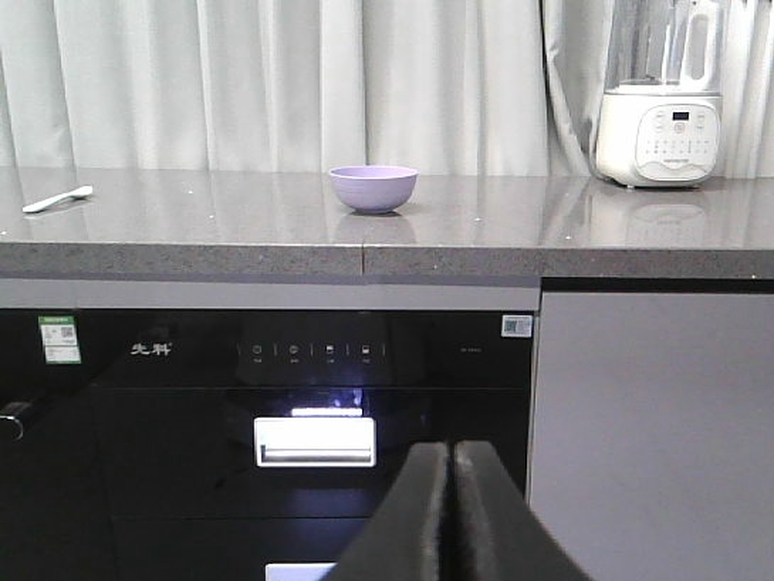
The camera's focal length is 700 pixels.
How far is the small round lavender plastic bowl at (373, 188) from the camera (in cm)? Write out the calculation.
Physical size ≈ 11.5 cm
Edges: (333, 188), (412, 188)
Size in pixels = 412 - 333 = 79 px
Depth = focal length * physical size / size in pixels = 700 * 11.5 / 79 = 101.9 cm
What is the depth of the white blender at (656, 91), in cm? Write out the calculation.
Physical size ≈ 20.1 cm
Edges: (605, 90), (720, 94)
Size in pixels = sqrt((720 - 605)^2 + (94 - 90)^2) = 115 px
Depth = focal length * physical size / size in pixels = 700 * 20.1 / 115 = 122.3 cm
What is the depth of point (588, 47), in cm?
141.5
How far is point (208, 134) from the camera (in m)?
1.437
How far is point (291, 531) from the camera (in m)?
1.017
